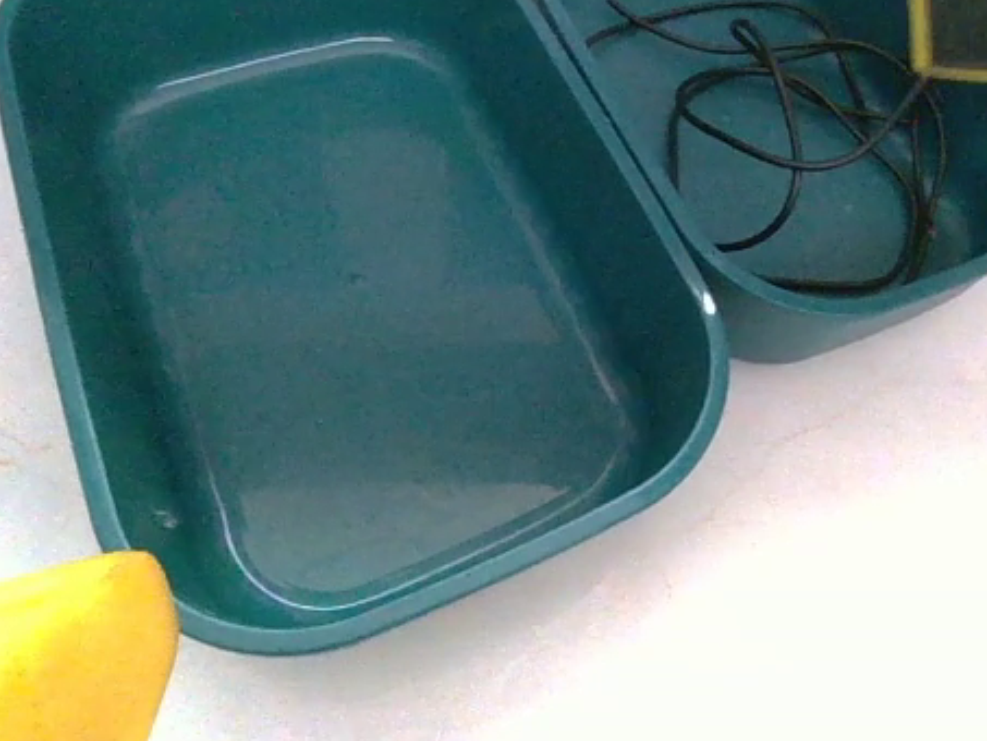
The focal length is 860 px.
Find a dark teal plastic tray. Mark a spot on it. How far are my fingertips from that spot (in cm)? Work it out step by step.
Where the fingertips would meet: at (599, 594), depth ~ 9.4 cm
Dark teal plastic tray: at (382, 325), depth ~ 29.2 cm
Ahead = object depth - fingertip depth = 29.2 - 9.4 = 19.8 cm
Right of the fingertips ~ -7.1 cm
Down from the fingertips ~ -1.8 cm
Total distance = sqrt(ahead**2 + right**2 + down**2) = sqrt(19.8**2 + (-7.1)**2 + (-1.8)**2) = 21.1 cm
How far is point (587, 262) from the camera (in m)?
0.298
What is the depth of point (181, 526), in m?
0.236
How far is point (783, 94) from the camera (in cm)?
35.6
